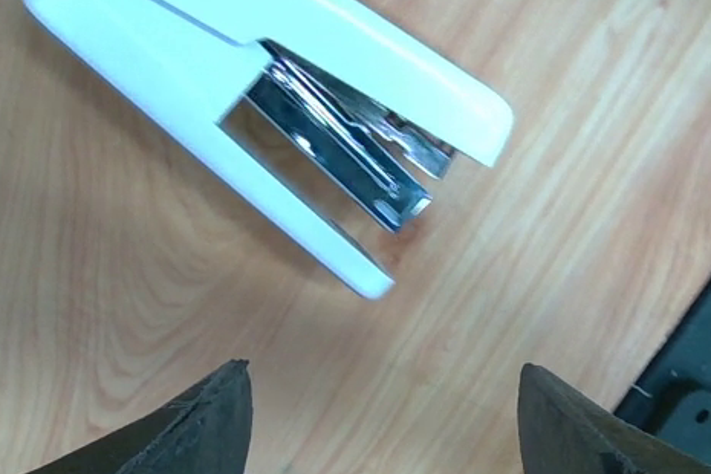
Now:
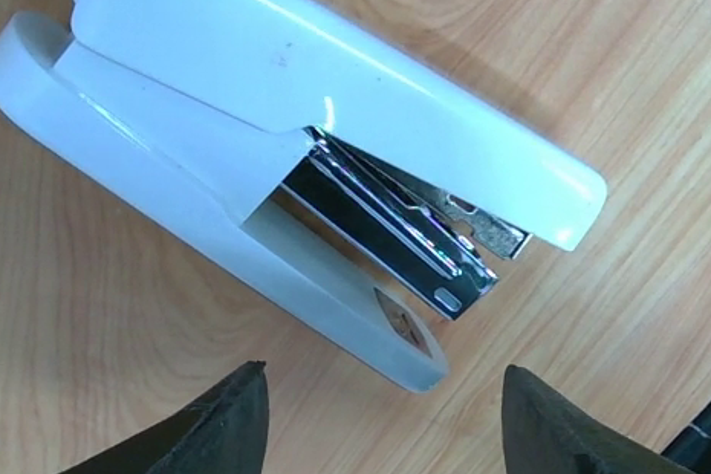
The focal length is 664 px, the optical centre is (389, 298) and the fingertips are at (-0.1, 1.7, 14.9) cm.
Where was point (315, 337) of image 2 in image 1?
[283, 257]
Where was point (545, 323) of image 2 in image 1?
[485, 268]
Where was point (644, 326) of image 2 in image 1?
[575, 277]
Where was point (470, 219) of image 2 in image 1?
[401, 139]
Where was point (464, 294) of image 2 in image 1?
[401, 205]
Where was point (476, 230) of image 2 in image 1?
[407, 150]
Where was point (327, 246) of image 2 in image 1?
[289, 172]
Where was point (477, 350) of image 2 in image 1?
[428, 291]
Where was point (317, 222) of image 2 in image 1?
[277, 138]
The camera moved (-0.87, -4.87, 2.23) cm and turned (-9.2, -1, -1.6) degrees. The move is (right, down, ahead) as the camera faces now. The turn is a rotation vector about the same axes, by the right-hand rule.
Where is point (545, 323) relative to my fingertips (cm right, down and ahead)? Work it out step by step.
Same point in image 1: (485, 268)
Lens distortion: small
Without the rotation = (485, 268) rotated by (9.2, 1, 1.6) degrees = (501, 162)
Parallax in y = 162 - 323 = -161 px
Pixels from centre = 162 - 298 = -136 px
Depth = (focal length · move down - pixels from centre · move ahead) / parallax = (664 · (-4.87) - (-136) · 2.23) / (-161) = (-3233.68 - (-303.28)) / (-161) = -2930.4 / (-161) = 18.2 cm
Right of the camera = (x - centre x) · depth / focal length = (545 - 389) · 18.2 / 664 = 4.3 cm
Down from the camera = (y - centre y) · depth / focal length = (323 - 298) · 18.2 / 664 = 0.7 cm
Offset = (right, down, depth) - fingertips = (4.3, 0.7, 18.2) - (-0.1, 1.7, 14.9) = (4.4, -1.0, 3.3) cm
Would the fingertips close on that exact spot? no
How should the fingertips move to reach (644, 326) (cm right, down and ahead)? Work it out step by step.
Same point in image 1: (575, 277)
Lens distortion: small
Without the rotation = (575, 277) rotated by (9.2, 1, 1.6) degrees = (593, 174)
Parallax in y = 174 - 326 = -152 px
Pixels from centre = 174 - 298 = -124 px
Depth = (focal length · move down - pixels from centre · move ahead) / parallax = (664 · (-4.87) - (-124) · 2.23) / (-152) = (-3233.68 - (-276.52)) / (-152) = -2957.16 / (-152) = 19.5 cm
Right of the camera = (x - centre x) · depth / focal length = (644 - 389) · 19.5 / 664 = 7.5 cm
Down from the camera = (y - centre y) · depth / focal length = (326 - 298) · 19.5 / 664 = 0.8 cm
Offset = (right, down, depth) - fingertips = (7.5, 0.8, 19.5) - (-0.1, 1.7, 14.9) = (7.6, -0.9, 4.6) cm
Would the fingertips close on that exact spot? no
